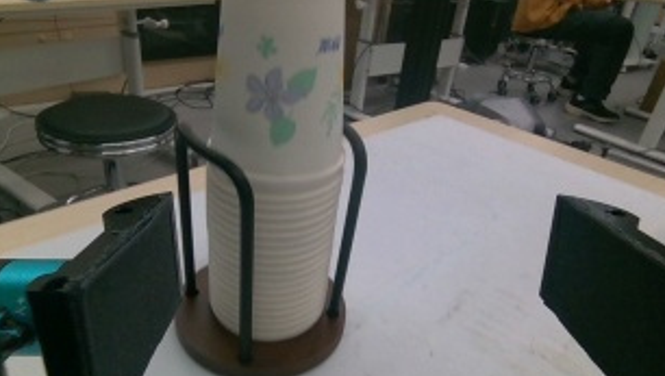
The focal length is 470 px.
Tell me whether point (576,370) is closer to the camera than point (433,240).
Yes.
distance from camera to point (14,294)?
It's about 7.2 cm away.
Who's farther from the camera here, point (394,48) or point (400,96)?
Point (394,48), I'd say.
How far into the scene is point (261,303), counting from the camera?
25.5 cm, roughly.
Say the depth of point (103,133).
Roughly 102.4 cm from the viewpoint.
